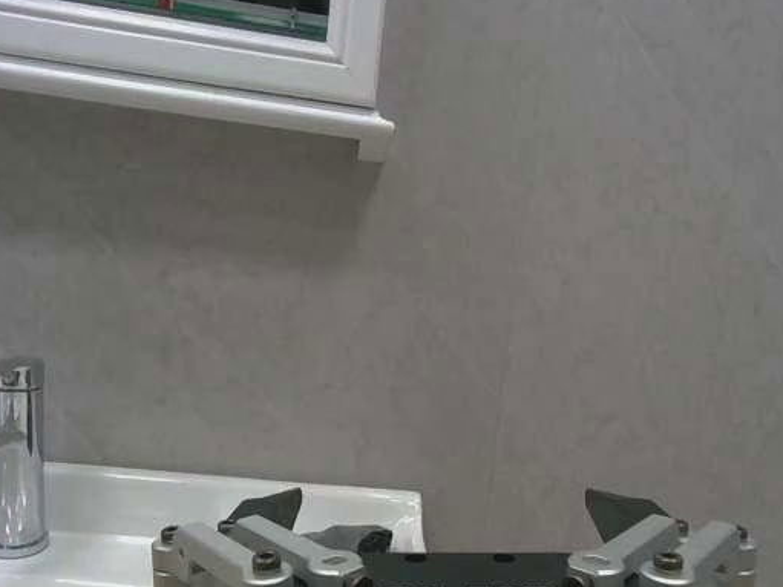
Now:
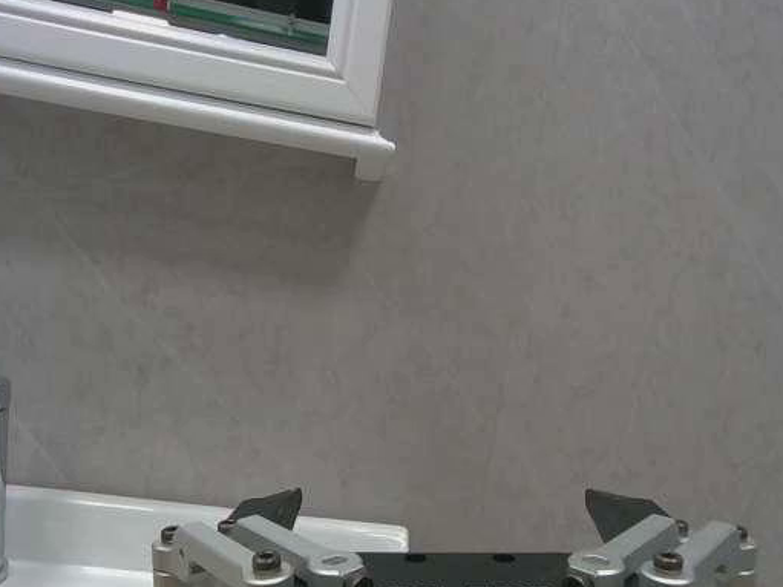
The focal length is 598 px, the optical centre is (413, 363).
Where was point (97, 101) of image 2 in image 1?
[112, 94]
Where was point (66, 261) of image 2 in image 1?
[89, 249]
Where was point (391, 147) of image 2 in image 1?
[391, 128]
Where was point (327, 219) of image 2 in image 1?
[333, 200]
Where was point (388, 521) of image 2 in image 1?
[402, 487]
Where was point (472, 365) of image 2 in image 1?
[477, 336]
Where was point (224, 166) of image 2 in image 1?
[233, 152]
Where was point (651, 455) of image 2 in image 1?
[654, 419]
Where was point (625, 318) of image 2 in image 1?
[625, 285]
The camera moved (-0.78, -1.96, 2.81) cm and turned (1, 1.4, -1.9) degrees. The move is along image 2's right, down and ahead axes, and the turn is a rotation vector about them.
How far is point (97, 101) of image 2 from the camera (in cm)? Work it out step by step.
Same point in image 1: (112, 94)
Lens distortion: small
Without the rotation = (112, 94) rotated by (-1, -1.4, 1.9) degrees = (105, 93)
Disparity in x = 105 - 97 = 8 px, too small to triangulate
Estimated depth ≈ 47.6 cm
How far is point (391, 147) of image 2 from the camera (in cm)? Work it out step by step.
Same point in image 1: (391, 128)
Lens distortion: small
Without the rotation = (391, 128) rotated by (-1, -1.4, 1.9) degrees = (384, 139)
Disparity in y = 139 - 147 = -8 px, too small to triangulate
Estimated depth ≈ 50.2 cm
